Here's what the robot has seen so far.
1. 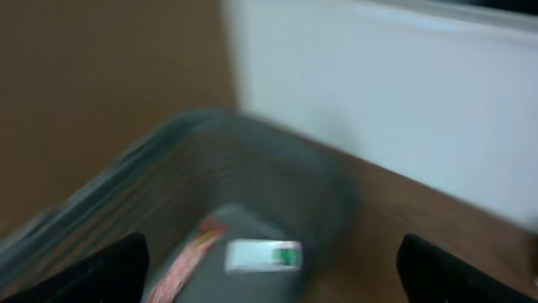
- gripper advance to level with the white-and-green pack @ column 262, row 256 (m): 0.302
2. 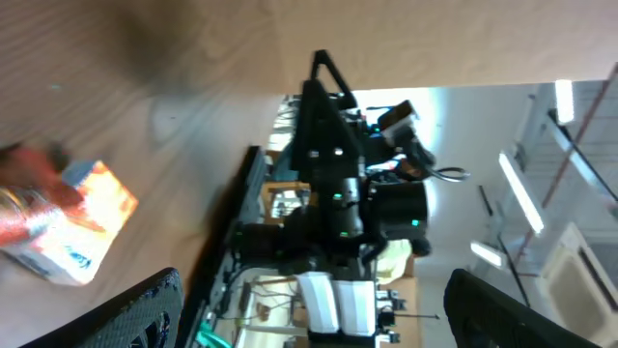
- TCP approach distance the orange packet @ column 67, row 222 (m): 0.096
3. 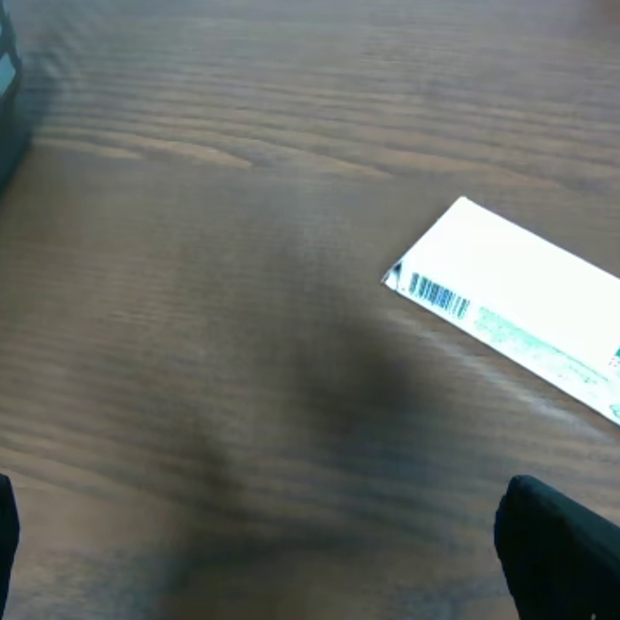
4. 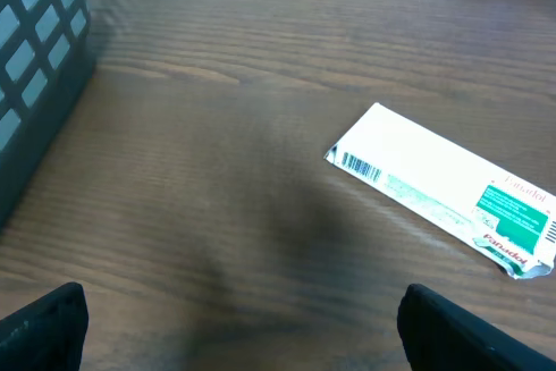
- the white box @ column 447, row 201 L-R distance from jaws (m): right 0.119
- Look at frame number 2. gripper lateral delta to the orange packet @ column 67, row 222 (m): left 0.158
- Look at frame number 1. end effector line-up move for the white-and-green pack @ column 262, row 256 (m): left 0.016 / down 0.328
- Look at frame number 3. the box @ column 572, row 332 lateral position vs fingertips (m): right 0.121
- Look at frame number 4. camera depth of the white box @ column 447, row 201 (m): 0.209
